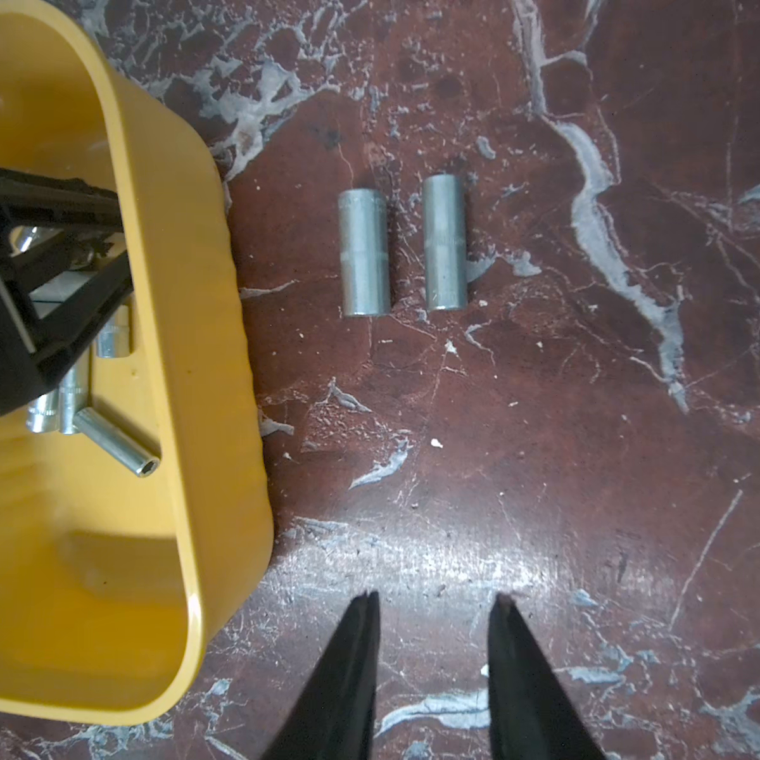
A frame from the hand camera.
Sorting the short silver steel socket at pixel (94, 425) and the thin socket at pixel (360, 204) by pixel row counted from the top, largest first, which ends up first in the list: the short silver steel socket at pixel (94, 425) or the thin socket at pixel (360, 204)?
the short silver steel socket

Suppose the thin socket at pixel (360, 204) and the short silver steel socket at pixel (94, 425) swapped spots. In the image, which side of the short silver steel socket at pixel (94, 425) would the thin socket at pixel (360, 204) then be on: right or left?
left

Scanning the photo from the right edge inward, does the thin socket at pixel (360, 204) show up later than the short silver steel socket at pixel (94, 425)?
no

